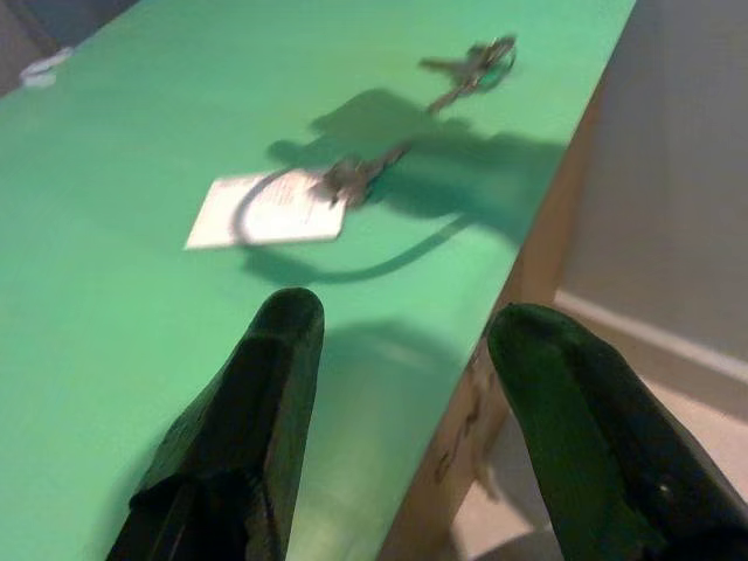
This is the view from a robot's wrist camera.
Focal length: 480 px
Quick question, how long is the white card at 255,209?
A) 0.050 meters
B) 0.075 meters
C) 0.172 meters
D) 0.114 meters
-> B
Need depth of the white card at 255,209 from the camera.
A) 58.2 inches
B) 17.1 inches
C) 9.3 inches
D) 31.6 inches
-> C
